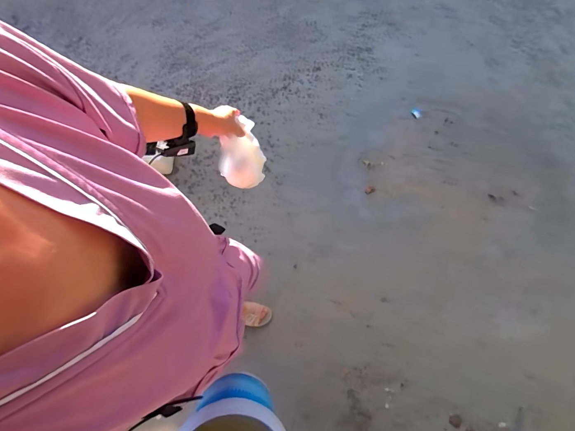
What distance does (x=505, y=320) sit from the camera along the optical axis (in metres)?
1.22

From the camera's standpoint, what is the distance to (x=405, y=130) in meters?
1.55

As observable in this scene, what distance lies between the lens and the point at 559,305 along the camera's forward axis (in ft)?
3.95

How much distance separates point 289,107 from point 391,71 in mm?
608

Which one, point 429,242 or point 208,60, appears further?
point 208,60

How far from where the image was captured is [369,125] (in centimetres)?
153.8

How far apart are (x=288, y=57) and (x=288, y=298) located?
4.288 feet

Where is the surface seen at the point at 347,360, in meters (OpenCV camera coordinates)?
(0.250, 0.606, 1.224)

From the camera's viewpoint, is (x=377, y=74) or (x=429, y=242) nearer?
(x=429, y=242)

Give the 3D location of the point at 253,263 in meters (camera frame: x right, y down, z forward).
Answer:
(-0.088, 0.122, 0.751)

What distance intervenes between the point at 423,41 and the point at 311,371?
187.2 cm

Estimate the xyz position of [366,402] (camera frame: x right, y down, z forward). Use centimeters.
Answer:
(31.5, 75.1, 117.7)

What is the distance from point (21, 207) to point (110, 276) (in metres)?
0.07

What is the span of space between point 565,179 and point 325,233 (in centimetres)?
121.2

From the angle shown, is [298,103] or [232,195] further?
[298,103]

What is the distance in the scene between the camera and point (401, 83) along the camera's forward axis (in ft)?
5.27

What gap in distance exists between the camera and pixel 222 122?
0.62 m

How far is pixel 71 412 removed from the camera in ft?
0.62

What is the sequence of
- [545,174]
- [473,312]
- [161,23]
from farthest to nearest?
[161,23], [545,174], [473,312]

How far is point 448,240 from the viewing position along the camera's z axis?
136.7 cm

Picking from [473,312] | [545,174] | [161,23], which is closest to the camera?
[473,312]

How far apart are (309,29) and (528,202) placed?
148.2 cm

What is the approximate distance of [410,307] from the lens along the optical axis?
126.9 centimetres
